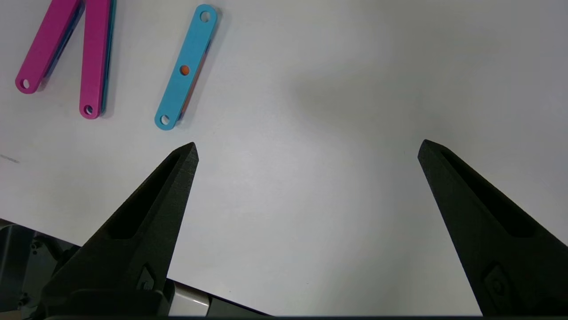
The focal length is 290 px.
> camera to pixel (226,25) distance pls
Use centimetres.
approximately 26.4 centimetres
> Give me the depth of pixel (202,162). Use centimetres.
approximately 29.3 centimetres
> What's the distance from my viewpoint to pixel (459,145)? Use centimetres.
approximately 26.9 centimetres
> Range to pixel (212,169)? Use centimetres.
approximately 29.4 centimetres
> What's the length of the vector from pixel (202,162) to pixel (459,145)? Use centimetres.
approximately 24.9 centimetres
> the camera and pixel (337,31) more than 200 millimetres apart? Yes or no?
yes
